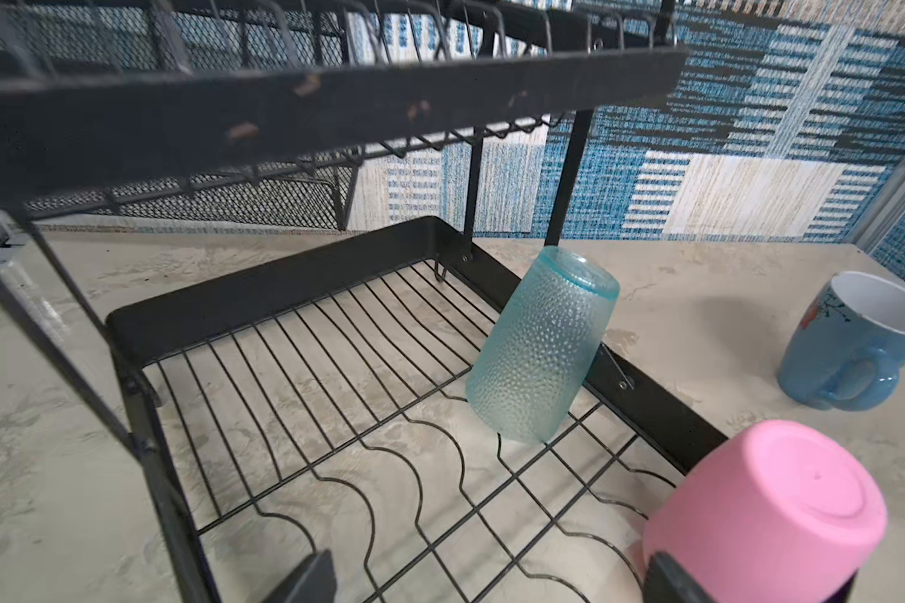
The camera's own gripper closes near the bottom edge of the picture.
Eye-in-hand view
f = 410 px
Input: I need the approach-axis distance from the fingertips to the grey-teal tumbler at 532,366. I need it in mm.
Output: approximately 185 mm
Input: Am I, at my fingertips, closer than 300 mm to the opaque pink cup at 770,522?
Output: yes
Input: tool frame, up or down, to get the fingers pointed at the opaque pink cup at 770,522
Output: down
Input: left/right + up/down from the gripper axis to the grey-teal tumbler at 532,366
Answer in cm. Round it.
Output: right 3 cm / down 5 cm
